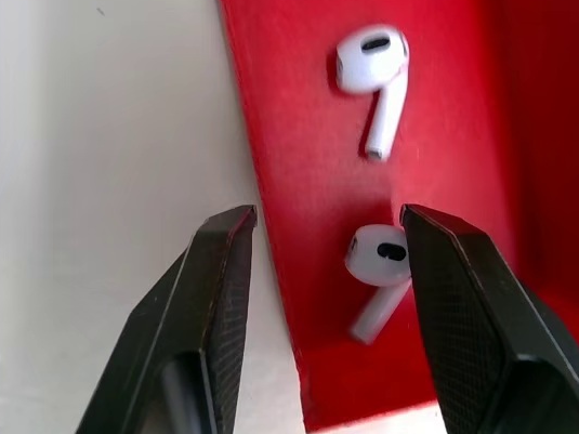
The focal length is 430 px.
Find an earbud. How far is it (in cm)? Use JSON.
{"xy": [377, 261], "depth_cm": 11.5}
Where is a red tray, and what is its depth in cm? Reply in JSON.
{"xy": [510, 145], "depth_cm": 12.9}
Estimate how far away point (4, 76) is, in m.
0.115
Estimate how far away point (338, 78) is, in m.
0.119
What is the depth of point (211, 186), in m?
0.119
